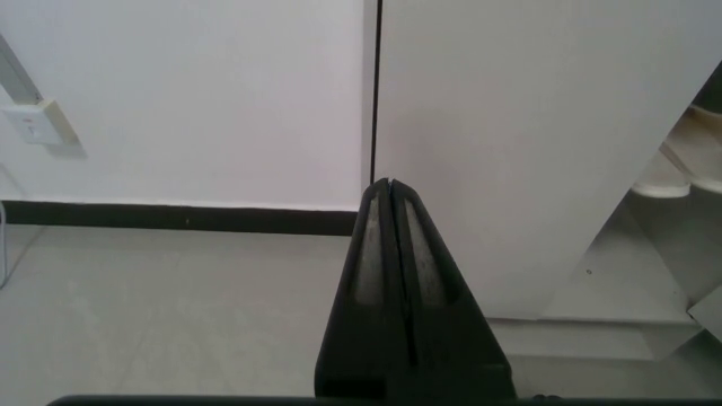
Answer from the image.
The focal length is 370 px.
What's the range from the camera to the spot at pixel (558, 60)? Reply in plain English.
In this image, the depth of the spot at pixel (558, 60) is roughly 29.2 cm.
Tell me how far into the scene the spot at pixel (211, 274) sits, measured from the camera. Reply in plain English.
Relative to the camera, the spot at pixel (211, 274) sits at a depth of 80.1 cm.
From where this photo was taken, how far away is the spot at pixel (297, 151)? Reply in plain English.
The distance from the camera to the spot at pixel (297, 151) comes out to 72.9 cm.
